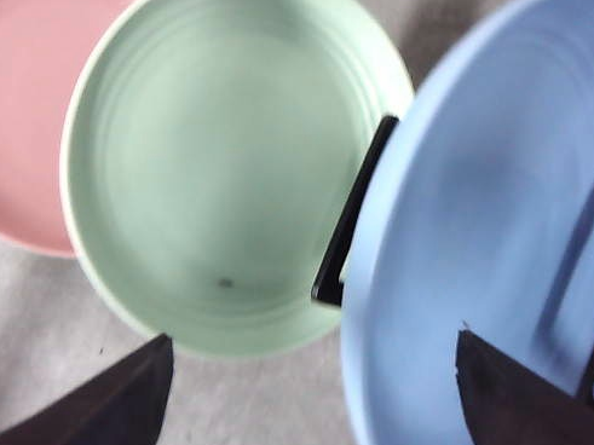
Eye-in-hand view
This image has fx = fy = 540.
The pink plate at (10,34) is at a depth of 0.352 m.
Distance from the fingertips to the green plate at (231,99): 0.189 m.
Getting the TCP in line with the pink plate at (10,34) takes 0.194 m left and 0.056 m up.
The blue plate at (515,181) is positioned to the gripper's right.
